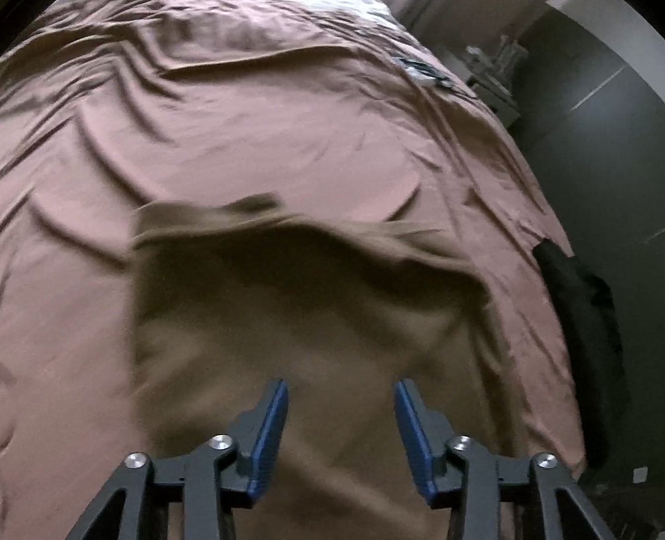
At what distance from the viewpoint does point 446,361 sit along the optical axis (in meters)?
0.19

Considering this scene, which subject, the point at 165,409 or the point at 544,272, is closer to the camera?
the point at 165,409

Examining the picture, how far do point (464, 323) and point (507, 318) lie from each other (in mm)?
87

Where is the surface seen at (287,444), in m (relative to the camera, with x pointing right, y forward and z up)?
(-0.023, 0.130, -0.087)

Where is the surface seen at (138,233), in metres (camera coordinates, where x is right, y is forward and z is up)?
(-0.104, 0.135, 0.023)

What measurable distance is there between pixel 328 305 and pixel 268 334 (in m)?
0.04

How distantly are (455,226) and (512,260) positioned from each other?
0.10 m

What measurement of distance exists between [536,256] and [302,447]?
0.39 metres

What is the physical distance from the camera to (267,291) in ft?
0.54

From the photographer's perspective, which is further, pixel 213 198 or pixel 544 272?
pixel 544 272

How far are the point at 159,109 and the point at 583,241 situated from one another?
5.024 ft

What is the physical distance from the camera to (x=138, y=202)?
0.579 ft

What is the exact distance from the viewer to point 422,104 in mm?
405

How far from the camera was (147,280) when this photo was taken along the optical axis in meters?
0.13

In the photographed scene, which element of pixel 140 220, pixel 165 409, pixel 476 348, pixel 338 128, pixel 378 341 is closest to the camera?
pixel 165 409

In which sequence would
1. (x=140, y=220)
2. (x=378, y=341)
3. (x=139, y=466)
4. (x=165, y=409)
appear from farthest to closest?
(x=378, y=341) > (x=140, y=220) > (x=165, y=409) > (x=139, y=466)

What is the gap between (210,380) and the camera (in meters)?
0.13

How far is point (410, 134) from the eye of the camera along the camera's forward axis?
1.173ft

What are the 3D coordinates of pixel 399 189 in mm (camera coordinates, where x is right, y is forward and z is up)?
(66, 286, 82)

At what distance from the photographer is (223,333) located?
0.476ft

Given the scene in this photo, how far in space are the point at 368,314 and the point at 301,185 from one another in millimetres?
123

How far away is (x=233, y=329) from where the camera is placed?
148 millimetres

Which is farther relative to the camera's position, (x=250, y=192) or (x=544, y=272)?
(x=544, y=272)
